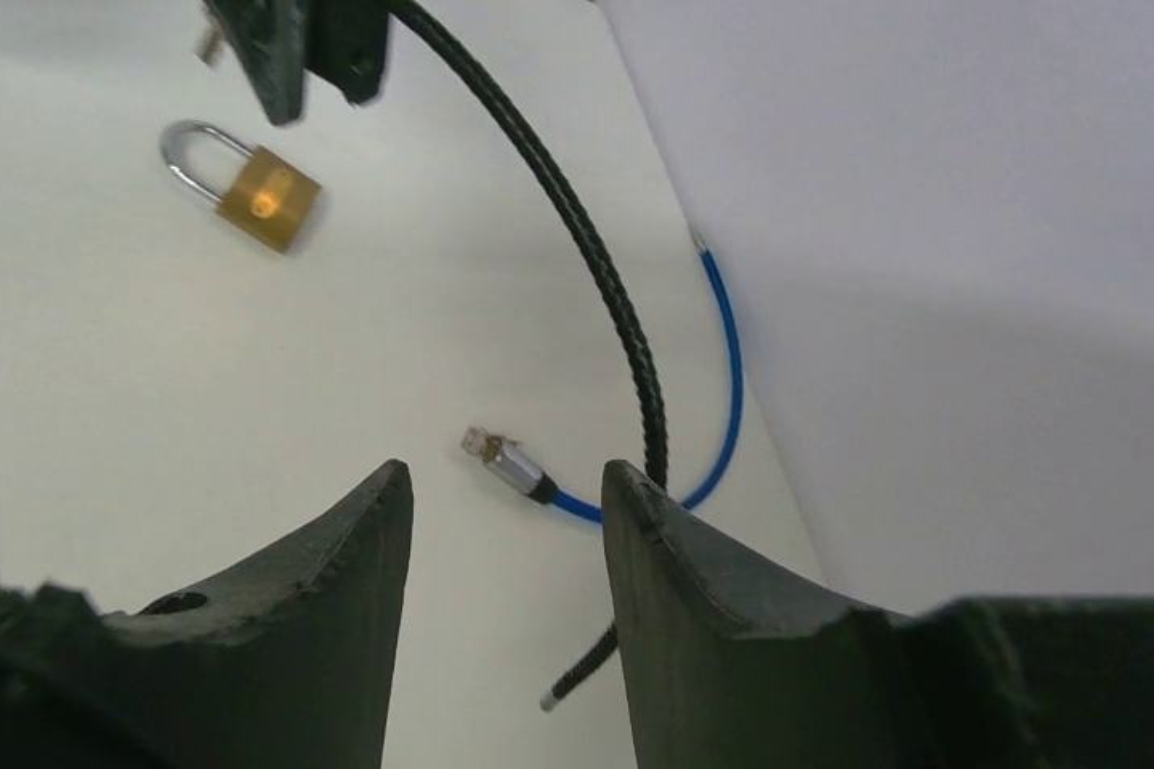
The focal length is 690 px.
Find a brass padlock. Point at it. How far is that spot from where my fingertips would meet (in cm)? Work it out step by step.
Where the fingertips would meet: at (503, 468), depth ≈ 14.9 cm
Brass padlock: at (268, 199), depth ≈ 46.2 cm
Forward = object depth - fingertip depth = 46.2 - 14.9 = 31.3 cm
Right of the fingertips ≈ -16.0 cm
Down from the fingertips ≈ -14.3 cm
Distance = sqrt(forward^2 + right^2 + down^2) = sqrt(31.3^2 + (-16.0)^2 + (-14.3)^2) = 37.9 cm
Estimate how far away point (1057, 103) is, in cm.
56.9
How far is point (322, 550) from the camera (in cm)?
9.1
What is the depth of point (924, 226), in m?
0.65
